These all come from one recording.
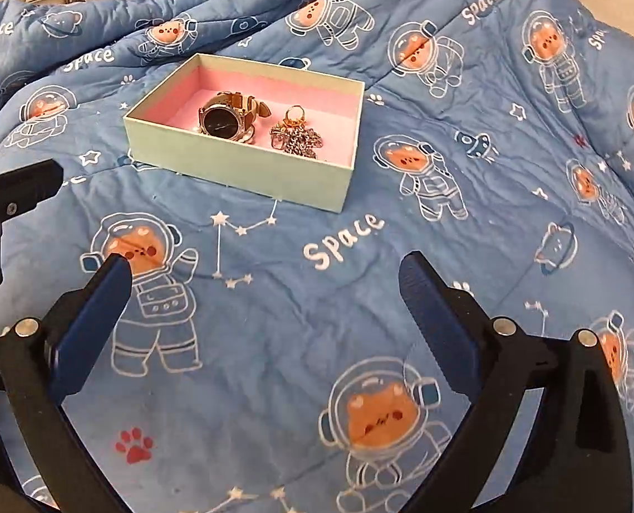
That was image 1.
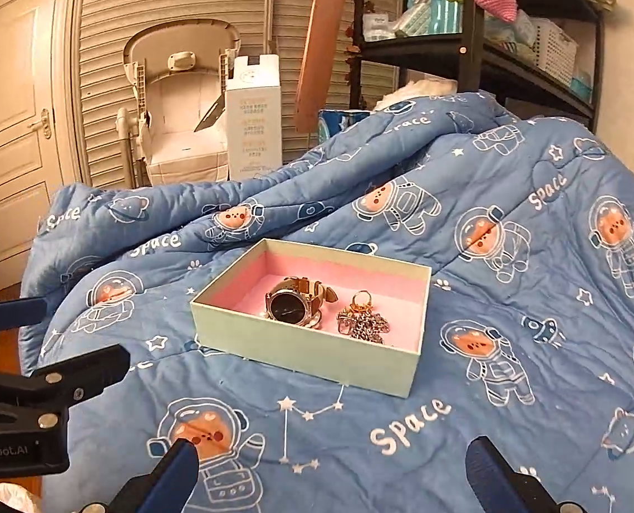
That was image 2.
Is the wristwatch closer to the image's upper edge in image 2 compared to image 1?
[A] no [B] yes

A

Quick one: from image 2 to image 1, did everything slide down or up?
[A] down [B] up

B

